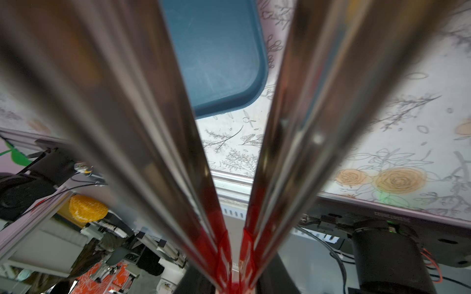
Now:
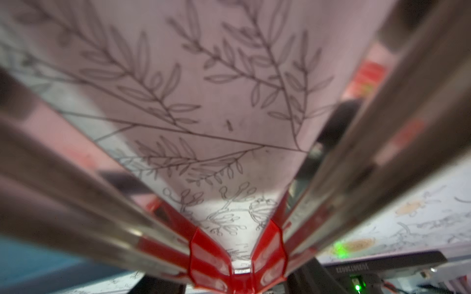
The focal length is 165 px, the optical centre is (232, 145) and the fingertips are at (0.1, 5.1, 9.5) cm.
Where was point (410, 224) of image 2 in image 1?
[469, 160]
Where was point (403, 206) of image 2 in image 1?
[464, 122]
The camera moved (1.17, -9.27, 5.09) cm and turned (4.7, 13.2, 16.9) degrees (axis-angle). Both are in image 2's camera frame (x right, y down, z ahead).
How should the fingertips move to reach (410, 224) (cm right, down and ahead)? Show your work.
In image 1: (469, 160)
Lens distortion: small
Without the rotation = (469, 160) rotated by (-4.7, -13.2, -16.9) degrees = (377, 120)
Shift in y = 120 − 224 = -104 px
Pixels from centre = 120 − 145 = -25 px
Depth = (focal length × move down − pixels from centre × move ahead) / shift = (165 × (-9.27) − (-25) × 5.09) / (-104) = (-1529.55 − (-127.25)) / (-104) = -1402.3 / (-104) = 13.5 cm
Right of the camera ≈ 14.6 cm
Down from the camera ≈ 6.0 cm
From the fingertips = (right, down, depth) − fingertips = (14.6, 6.0, 13.5) − (0.1, 5.1, 9.5) = (14.5, 0.9, 4.0) cm
If I closed now, would that point be between the fingertips? no
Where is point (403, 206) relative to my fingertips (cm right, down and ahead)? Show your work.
In image 1: (464, 122)
Lens distortion: small
Without the rotation = (464, 122) rotated by (-4.7, -13.2, -16.9) degrees = (365, 93)
Shift in y = 93 − 206 = -113 px
Pixels from centre = 93 − 145 = -52 px
Depth = (focal length × move down − pixels from centre × move ahead) / shift = (165 × (-9.27) − (-52) × 5.09) / (-113) = (-1529.55 − (-264.68)) / (-113) = -1264.87 / (-113) = 11.2 cm
Right of the camera ≈ 11.7 cm
Down from the camera ≈ 3.8 cm
From the fingertips = (right, down, depth) − fingertips = (11.7, 3.8, 11.2) − (0.1, 5.1, 9.5) = (11.6, -1.3, 1.7) cm
If I closed now, would that point be between the fingertips? no
